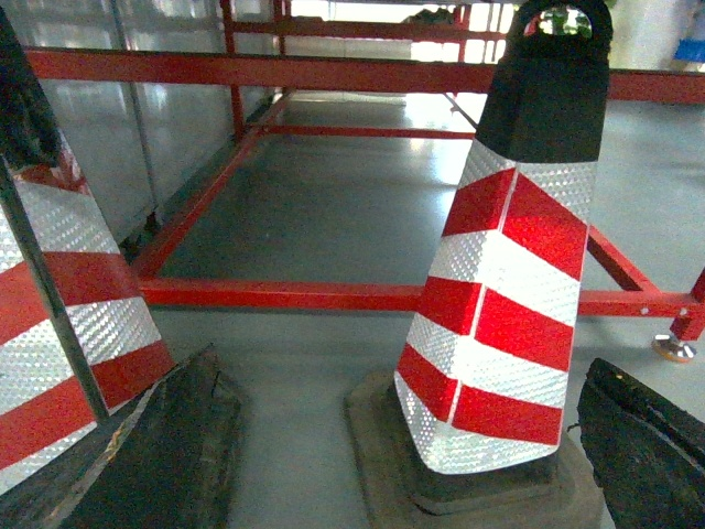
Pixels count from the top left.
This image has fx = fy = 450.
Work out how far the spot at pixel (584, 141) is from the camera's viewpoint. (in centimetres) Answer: 44.1 centimetres
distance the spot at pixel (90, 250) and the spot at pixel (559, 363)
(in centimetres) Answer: 55.6 centimetres
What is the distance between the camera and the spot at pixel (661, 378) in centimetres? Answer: 90.2 centimetres
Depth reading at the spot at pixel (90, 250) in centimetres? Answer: 46.7 centimetres
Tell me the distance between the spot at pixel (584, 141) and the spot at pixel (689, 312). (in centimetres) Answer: 66.3 centimetres
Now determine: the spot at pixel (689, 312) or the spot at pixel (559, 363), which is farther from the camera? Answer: the spot at pixel (689, 312)
